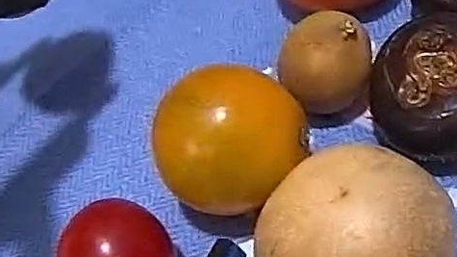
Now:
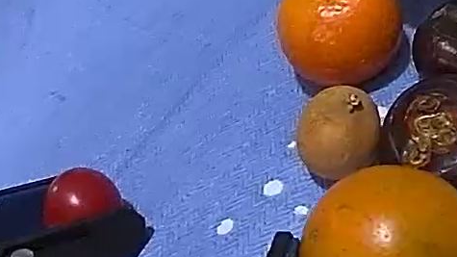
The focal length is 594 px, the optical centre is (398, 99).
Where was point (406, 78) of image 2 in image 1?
[399, 15]
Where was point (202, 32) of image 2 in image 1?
out of view
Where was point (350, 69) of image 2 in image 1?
out of view
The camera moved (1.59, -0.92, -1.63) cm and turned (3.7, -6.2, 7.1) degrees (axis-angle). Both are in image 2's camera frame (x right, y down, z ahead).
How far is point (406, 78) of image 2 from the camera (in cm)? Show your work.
Same point in image 1: (399, 15)
Lens distortion: small
Without the rotation = (399, 15) rotated by (-3.7, 6.2, -7.1) degrees = (455, 50)
Parallax in x = 455 − 406 = 49 px
Pixels from centre = 455 − 398 = 57 px
Depth = (focal length × move right − pixels from centre × move ahead) / parallax = (594 × 1.59 − 57 × (-1.63)) / 49 = (944.46 − (-92.91)) / 49 = 1037.37 / 49 = 21.2 cm
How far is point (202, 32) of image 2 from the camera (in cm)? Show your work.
Same point in image 1: out of view, so can't triangulate
Depth ≈ 26.5 cm
